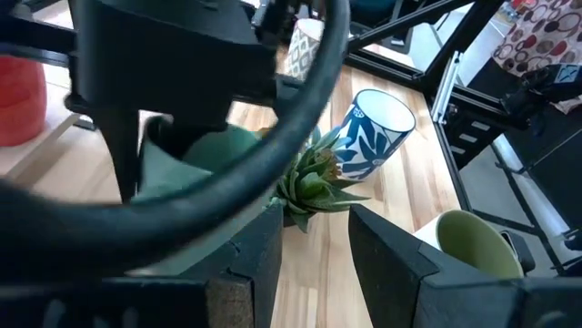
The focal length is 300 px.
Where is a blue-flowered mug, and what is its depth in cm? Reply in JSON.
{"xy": [378, 123], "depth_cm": 35.8}
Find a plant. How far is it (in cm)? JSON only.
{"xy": [310, 194], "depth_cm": 26.7}
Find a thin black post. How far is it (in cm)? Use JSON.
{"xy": [425, 15], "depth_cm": 56.9}
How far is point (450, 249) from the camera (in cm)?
33.6
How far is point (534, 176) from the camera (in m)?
2.178
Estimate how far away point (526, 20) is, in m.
2.305
